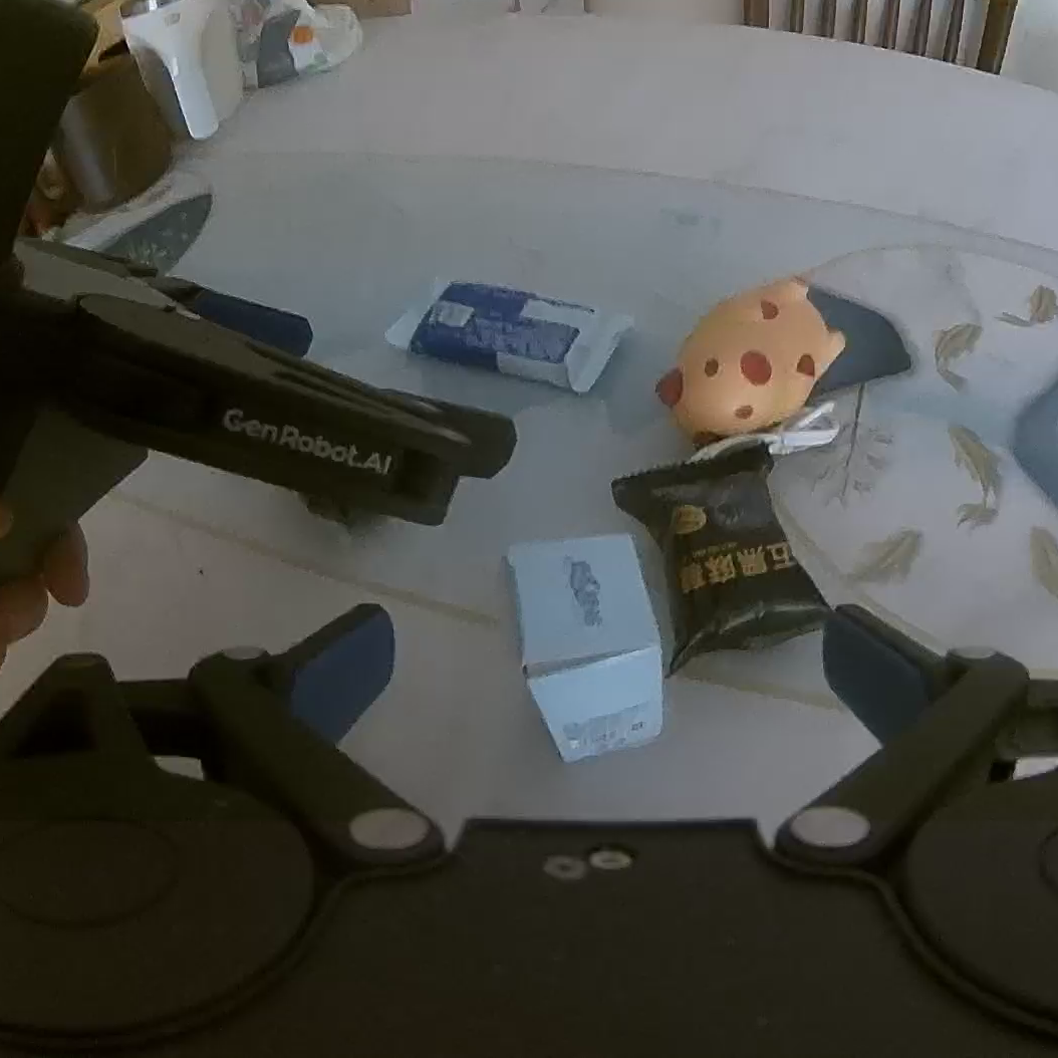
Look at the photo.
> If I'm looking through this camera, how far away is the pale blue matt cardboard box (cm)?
16
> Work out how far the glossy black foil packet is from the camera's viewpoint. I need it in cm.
22
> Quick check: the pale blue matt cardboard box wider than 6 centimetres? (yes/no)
No
